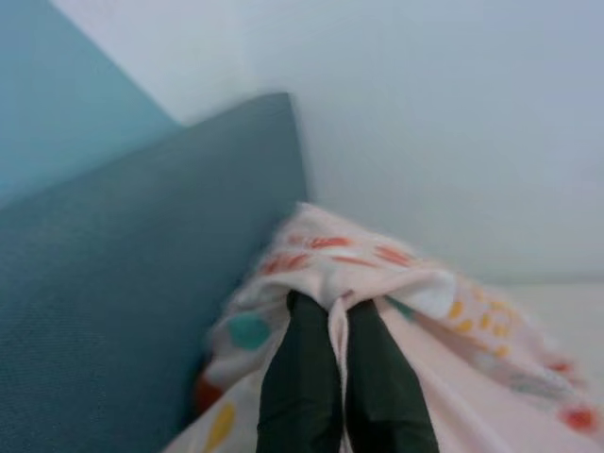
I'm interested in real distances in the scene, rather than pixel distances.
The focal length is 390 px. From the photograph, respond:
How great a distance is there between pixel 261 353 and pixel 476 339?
0.071m

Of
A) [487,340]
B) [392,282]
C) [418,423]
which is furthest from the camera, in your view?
[487,340]

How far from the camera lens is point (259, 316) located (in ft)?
0.390

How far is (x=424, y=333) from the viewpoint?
0.118 m

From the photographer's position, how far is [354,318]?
8.1cm

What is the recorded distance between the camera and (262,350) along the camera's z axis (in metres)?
0.113

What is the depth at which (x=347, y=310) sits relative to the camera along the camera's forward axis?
0.271 feet

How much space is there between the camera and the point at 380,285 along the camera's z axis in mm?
96

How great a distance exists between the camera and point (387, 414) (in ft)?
0.205

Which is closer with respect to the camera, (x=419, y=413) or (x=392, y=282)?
(x=419, y=413)

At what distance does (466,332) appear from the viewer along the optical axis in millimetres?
127

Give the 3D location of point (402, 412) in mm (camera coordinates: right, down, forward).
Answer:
(16, 31, 63)

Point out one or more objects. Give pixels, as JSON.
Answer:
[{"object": "white wall", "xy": [453, 113]}]

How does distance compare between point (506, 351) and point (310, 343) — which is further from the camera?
point (506, 351)

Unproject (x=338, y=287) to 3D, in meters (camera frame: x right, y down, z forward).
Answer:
(0.008, 0.014, 0.088)

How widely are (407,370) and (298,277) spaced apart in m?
0.037

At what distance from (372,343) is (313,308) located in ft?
0.052
